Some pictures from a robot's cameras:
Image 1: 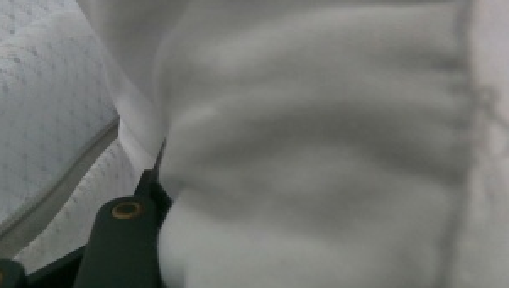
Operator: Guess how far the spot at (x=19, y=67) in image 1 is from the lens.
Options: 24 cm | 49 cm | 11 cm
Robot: 11 cm
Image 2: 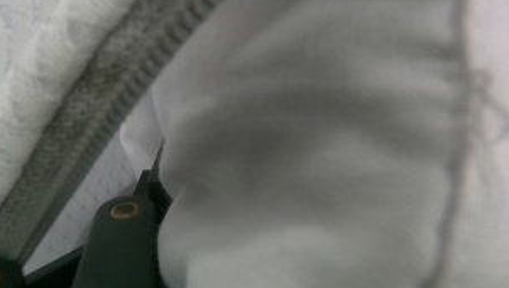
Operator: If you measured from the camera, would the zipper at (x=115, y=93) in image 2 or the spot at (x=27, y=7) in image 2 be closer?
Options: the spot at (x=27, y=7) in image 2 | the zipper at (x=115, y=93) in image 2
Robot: the zipper at (x=115, y=93) in image 2
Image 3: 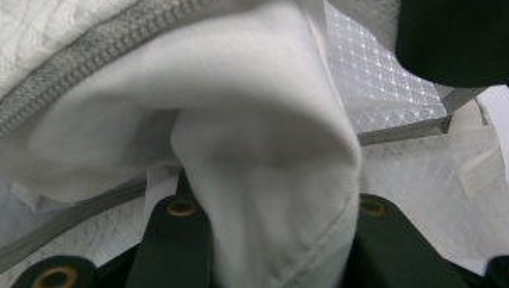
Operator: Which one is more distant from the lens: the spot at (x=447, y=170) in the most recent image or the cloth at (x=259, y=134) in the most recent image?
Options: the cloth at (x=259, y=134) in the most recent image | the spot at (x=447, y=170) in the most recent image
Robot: the spot at (x=447, y=170) in the most recent image
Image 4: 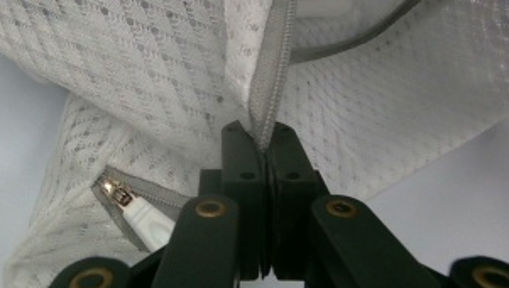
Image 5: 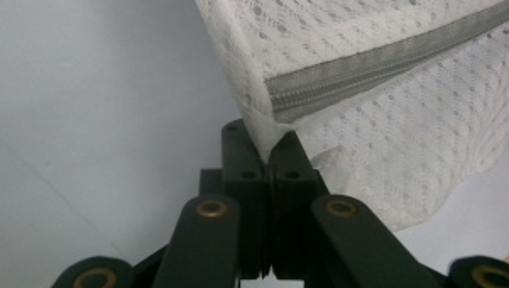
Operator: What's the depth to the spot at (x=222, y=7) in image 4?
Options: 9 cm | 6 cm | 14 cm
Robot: 9 cm
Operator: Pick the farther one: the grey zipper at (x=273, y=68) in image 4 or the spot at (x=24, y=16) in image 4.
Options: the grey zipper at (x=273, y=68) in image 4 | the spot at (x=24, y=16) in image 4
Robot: the spot at (x=24, y=16) in image 4
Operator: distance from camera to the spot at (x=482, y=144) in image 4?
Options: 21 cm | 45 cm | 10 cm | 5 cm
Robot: 21 cm
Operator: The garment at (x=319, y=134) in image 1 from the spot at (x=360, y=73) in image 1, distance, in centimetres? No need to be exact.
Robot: 1 cm
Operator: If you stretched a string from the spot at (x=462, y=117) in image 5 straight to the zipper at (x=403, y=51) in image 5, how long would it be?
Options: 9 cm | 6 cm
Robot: 6 cm
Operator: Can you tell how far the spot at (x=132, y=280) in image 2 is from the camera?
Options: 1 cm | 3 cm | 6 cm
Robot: 6 cm
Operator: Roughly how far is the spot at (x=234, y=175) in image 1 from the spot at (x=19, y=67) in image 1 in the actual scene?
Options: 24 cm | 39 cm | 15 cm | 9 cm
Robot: 9 cm
